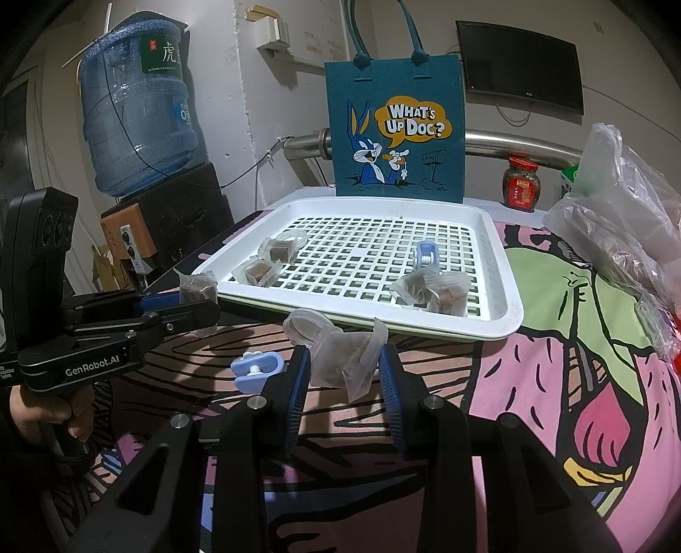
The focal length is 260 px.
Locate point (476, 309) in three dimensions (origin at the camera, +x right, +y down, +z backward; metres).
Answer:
(0.115, 0.021, -0.204)

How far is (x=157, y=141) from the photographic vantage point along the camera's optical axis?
0.34m

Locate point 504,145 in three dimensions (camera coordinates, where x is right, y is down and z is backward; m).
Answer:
(0.340, -0.294, -0.412)

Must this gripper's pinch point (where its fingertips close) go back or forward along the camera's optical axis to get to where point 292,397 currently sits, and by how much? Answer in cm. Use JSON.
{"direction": "back", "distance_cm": 4.8}

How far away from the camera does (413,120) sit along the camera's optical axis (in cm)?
39.5

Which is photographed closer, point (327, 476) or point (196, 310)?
point (327, 476)

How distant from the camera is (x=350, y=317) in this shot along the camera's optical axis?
0.594 feet

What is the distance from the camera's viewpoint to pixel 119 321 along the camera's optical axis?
105 millimetres

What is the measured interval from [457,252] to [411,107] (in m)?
0.30

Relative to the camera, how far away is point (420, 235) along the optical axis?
32.2 cm

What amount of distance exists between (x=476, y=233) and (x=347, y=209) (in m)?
0.20

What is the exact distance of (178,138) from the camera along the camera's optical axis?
0.39 m

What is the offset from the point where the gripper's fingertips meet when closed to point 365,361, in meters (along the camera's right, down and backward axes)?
(0.010, 0.000, 0.006)

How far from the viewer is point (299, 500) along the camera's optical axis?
108 mm

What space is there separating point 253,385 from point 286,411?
0.11 m

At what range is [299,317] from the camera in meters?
0.18

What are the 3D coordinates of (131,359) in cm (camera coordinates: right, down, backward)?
(-10.5, 3.7, -9.5)

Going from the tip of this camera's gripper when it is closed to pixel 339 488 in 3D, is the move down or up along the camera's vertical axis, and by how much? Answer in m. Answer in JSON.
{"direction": "down", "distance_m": 0.077}

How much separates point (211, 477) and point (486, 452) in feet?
0.50

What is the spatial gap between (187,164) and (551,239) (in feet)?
2.38

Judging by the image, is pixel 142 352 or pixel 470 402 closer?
pixel 142 352

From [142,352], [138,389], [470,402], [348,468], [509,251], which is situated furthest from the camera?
[509,251]

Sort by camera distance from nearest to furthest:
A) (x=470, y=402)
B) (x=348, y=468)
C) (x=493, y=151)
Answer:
1. (x=348, y=468)
2. (x=470, y=402)
3. (x=493, y=151)

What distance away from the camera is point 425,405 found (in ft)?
0.24

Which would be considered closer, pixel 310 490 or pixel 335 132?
pixel 310 490

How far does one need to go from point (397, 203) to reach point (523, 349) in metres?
0.27

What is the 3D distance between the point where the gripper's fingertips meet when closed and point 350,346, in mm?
7
